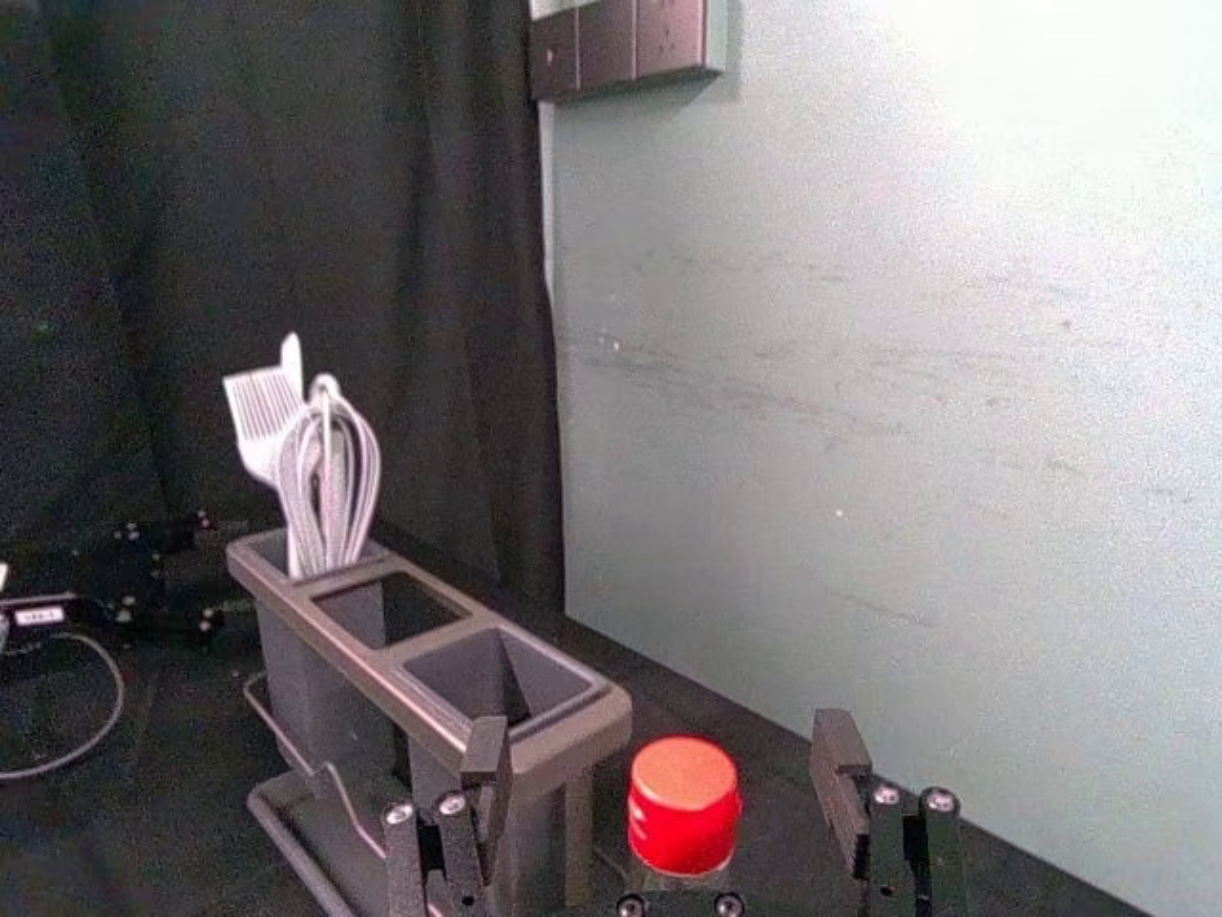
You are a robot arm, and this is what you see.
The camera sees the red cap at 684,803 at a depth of 192 mm.
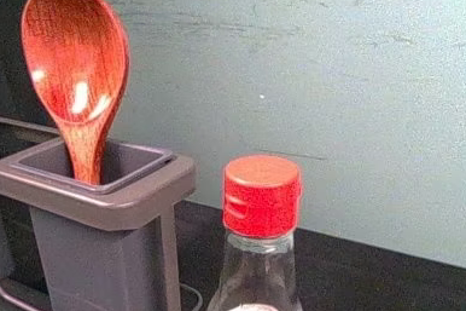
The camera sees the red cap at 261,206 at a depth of 174 mm.
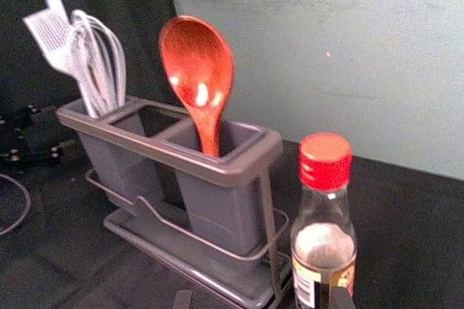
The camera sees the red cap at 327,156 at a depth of 191 mm.
